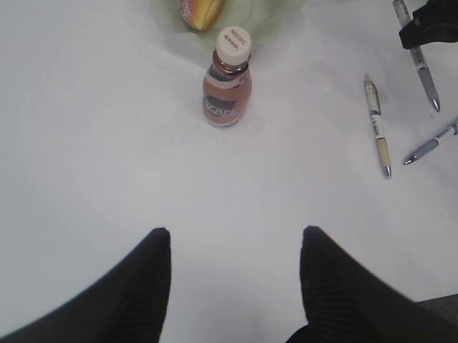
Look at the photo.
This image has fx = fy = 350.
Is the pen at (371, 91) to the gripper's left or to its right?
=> right
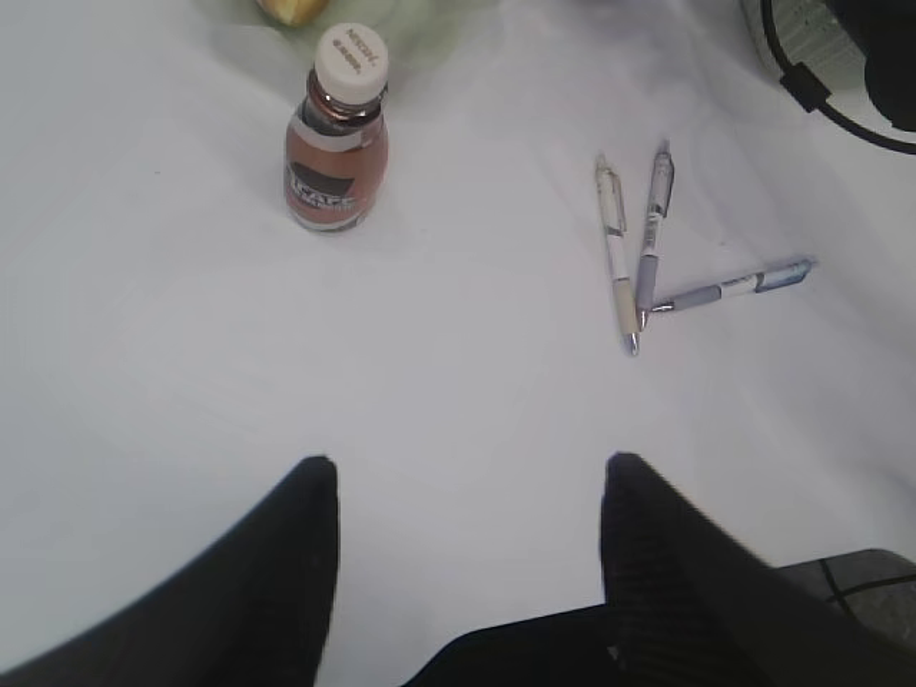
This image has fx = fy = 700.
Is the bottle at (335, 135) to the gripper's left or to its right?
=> left
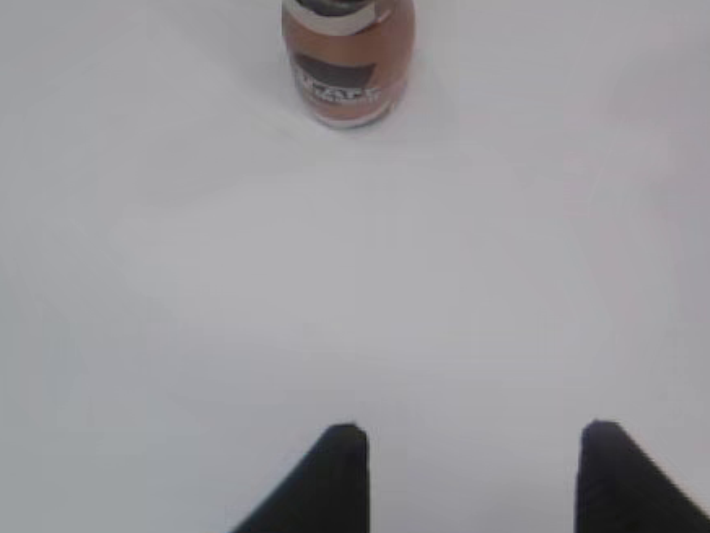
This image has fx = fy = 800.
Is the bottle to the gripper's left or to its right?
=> left
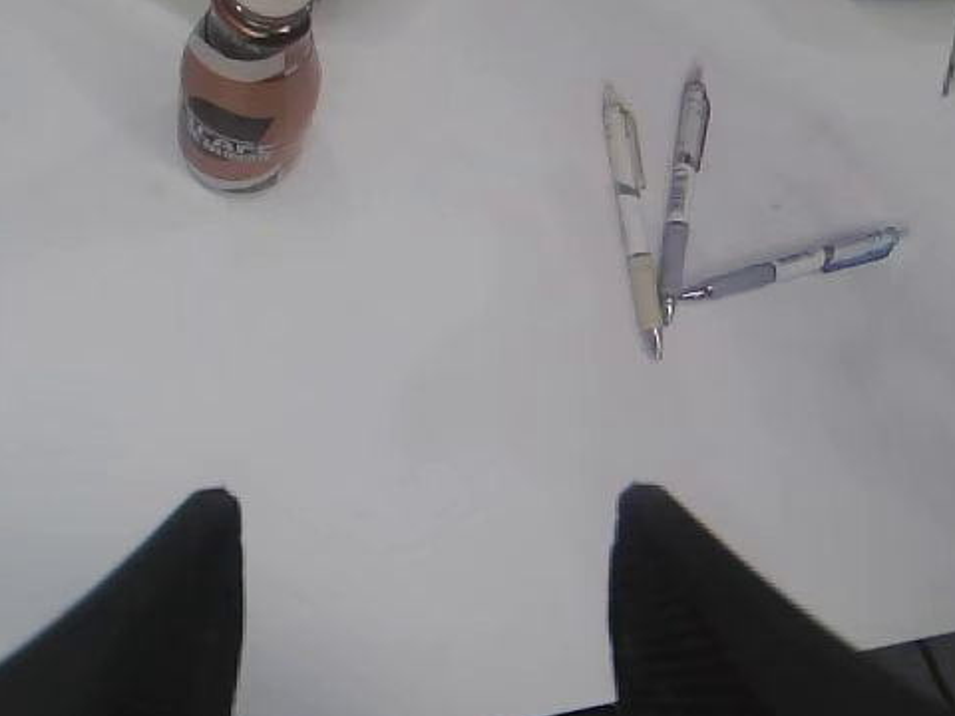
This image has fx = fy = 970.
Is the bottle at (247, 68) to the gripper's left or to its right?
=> left
